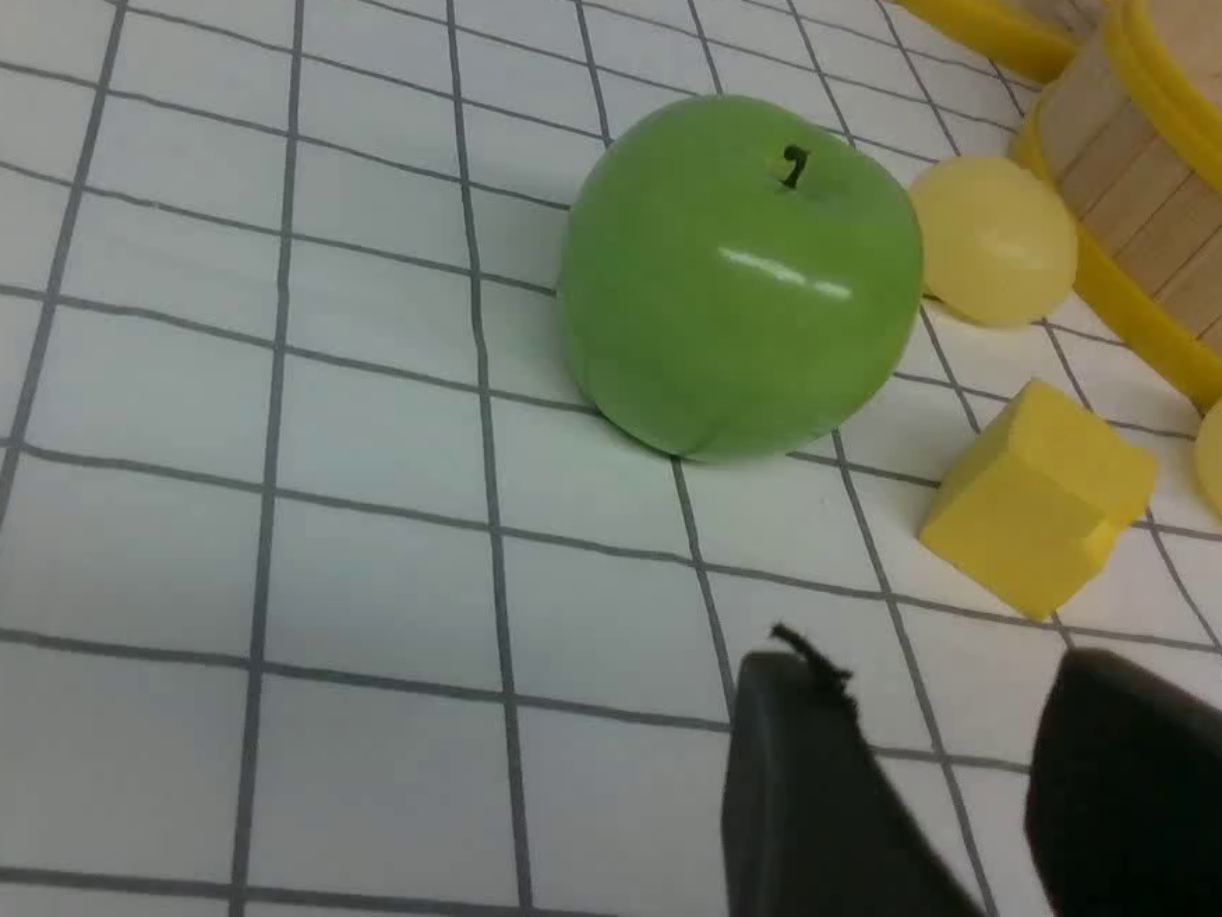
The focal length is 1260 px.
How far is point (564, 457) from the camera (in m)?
0.282
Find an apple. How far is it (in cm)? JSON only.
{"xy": [740, 274], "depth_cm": 24.9}
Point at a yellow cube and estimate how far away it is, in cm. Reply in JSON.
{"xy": [1038, 497], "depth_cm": 28.3}
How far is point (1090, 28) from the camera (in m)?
0.519
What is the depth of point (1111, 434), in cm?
29.8
